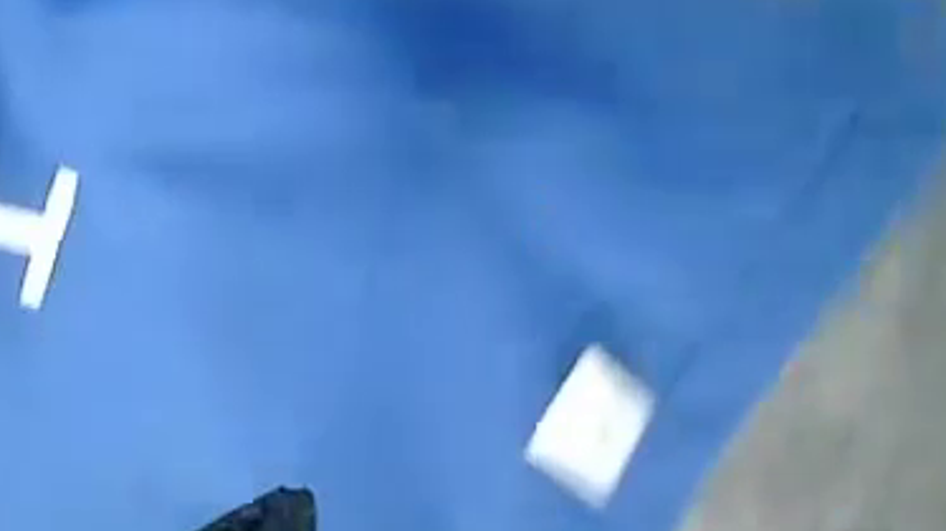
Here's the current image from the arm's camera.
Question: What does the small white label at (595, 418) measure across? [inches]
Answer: Roughly 0.6 inches

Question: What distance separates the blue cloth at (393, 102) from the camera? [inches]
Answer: Roughly 6.8 inches

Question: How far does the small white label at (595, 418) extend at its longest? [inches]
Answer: Roughly 0.9 inches

